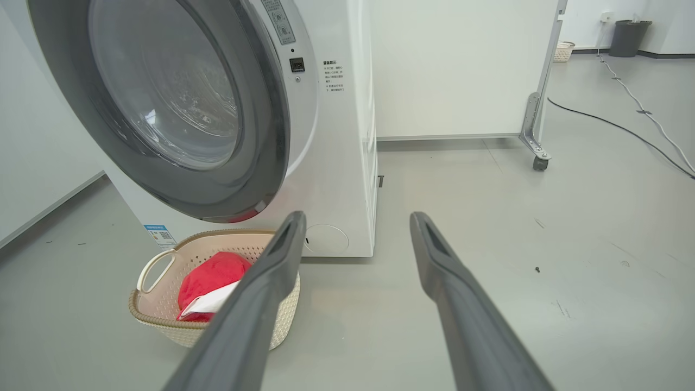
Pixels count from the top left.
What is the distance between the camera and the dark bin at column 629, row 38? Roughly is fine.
around 78 in
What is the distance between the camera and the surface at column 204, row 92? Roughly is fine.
around 19 in
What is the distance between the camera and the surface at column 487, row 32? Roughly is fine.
around 31 in
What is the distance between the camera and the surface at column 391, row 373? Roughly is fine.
around 17 in
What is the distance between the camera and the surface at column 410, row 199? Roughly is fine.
around 33 in
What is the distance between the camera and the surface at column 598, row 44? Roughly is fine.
around 86 in
